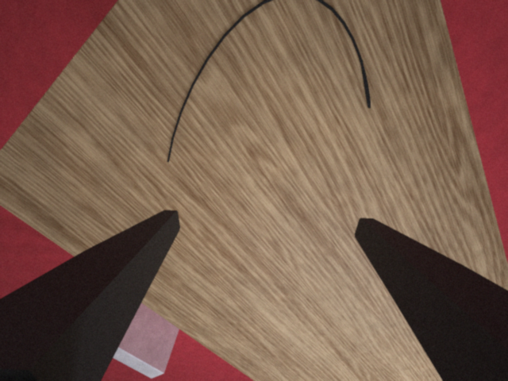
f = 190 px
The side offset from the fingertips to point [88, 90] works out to 24.1cm to the left.
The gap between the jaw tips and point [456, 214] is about 42.0cm.
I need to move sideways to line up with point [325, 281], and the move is 14.2cm to the right.
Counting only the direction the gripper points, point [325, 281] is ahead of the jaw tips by 21.1cm.
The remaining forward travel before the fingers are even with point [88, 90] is 20.8cm.
